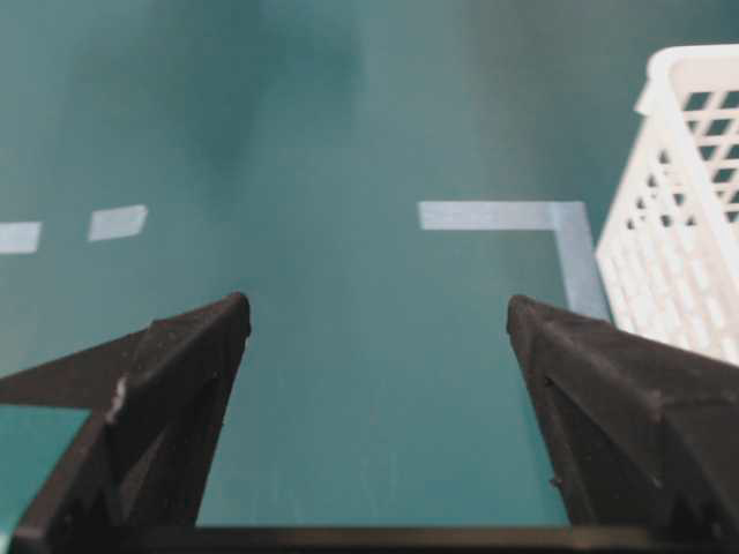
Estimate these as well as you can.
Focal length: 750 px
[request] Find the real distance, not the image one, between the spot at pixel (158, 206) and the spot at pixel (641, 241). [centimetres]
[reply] Approx. 23.5cm
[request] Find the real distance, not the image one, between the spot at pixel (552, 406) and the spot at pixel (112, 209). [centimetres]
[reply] Approx. 30.4cm
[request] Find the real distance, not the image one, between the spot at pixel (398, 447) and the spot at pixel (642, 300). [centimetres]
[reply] Approx. 12.8cm
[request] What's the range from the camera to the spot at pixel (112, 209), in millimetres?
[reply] Approx. 384mm
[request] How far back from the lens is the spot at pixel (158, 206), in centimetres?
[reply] Approx. 38.6cm
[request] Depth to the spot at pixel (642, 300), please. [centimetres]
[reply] Approx. 33.8cm
